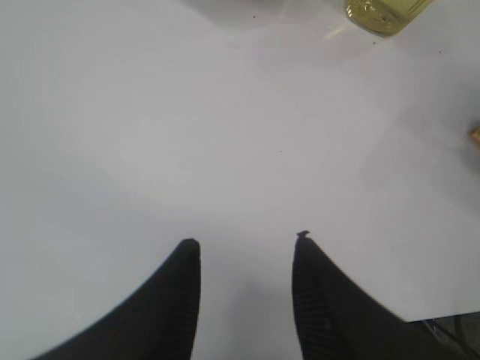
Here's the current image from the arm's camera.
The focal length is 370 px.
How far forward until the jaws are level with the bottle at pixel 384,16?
about 26.0 cm
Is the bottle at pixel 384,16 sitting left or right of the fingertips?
right
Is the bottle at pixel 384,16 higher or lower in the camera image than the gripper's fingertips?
higher
